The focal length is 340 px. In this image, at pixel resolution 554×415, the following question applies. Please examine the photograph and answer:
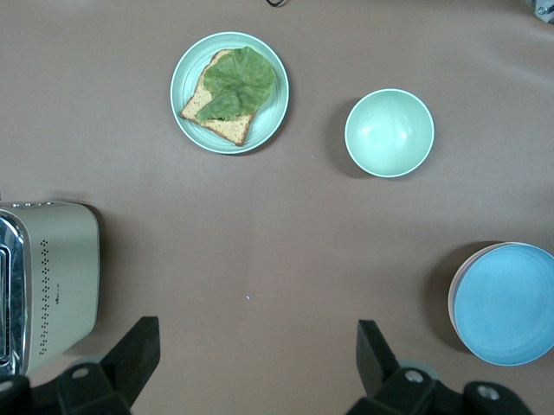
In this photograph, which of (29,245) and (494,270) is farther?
(494,270)

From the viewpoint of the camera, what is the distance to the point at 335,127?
0.57 metres

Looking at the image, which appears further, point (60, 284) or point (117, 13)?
point (117, 13)

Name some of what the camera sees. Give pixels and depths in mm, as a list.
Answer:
- blue plate (505, 303): 553 mm

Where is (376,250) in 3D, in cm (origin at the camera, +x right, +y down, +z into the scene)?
(16.8, 6.8, 58.0)

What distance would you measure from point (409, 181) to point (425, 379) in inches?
20.01

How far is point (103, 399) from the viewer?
0.09 metres

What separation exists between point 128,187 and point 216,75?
0.824ft

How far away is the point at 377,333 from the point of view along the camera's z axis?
0.445 feet

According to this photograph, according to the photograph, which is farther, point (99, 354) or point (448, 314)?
point (99, 354)

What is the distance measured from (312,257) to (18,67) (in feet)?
2.05

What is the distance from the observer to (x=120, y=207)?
1.977 feet

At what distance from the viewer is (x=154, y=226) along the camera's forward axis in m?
0.60

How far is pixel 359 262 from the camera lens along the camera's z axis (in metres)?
0.58

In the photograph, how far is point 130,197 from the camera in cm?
60.0

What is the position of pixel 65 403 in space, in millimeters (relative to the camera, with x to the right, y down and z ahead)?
(-58, 52, 90)

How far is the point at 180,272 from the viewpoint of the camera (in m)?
0.60

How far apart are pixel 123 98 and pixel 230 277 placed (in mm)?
368
